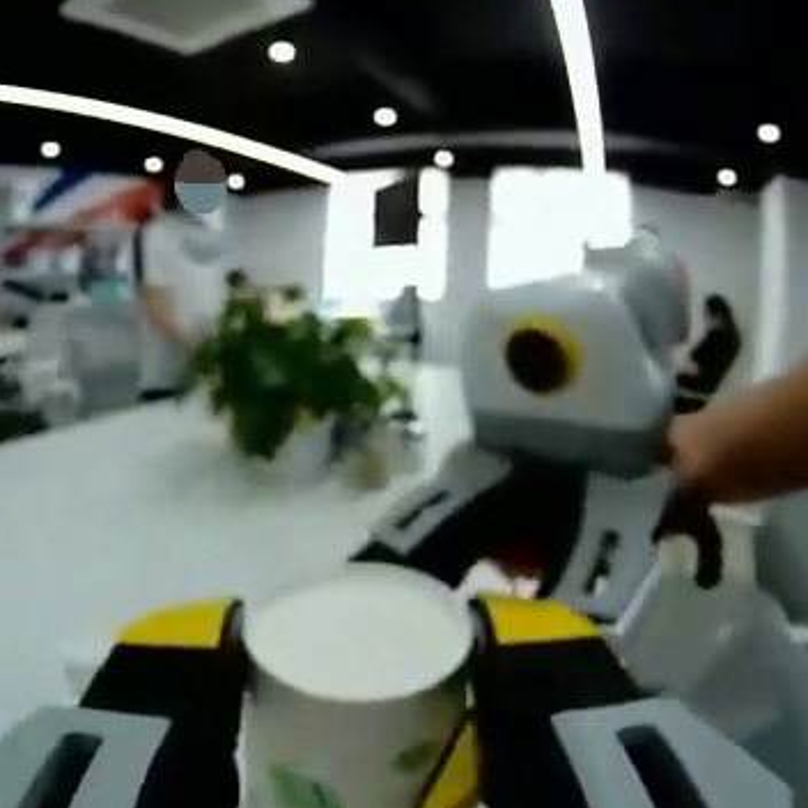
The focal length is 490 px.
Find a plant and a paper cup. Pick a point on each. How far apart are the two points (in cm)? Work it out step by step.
Plant: pixel (281, 368), depth ≈ 73.7 cm
Paper cup: pixel (356, 698), depth ≈ 7.8 cm
Offset in the image plane ≈ 13.5 cm
Depth offset = 73.7 - 7.8 = 65.9 cm
Total distance = sqrt(offset in the image plane^2 + depth offset^2) = sqrt(13.5^2 + 65.9^2) = 67.3 cm
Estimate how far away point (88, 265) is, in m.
4.510
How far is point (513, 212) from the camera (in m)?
4.901
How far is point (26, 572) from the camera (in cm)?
49.7
